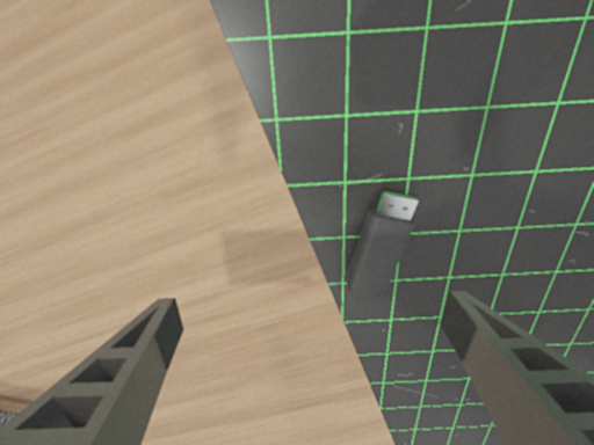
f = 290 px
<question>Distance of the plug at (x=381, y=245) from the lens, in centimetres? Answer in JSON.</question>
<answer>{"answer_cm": 12.1}</answer>
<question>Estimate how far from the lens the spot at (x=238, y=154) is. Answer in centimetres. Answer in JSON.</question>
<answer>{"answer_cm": 11.3}</answer>
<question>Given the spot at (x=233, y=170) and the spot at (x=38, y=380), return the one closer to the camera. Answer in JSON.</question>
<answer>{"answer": "spot at (x=233, y=170)"}</answer>
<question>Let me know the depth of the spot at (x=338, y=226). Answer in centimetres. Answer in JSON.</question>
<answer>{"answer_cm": 12.8}</answer>
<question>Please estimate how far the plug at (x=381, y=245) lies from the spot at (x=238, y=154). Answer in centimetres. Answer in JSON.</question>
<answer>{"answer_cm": 6.8}</answer>
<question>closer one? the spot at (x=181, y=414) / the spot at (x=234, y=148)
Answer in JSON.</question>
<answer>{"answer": "spot at (x=234, y=148)"}</answer>
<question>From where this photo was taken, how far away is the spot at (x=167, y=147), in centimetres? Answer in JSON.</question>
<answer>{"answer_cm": 11.1}</answer>
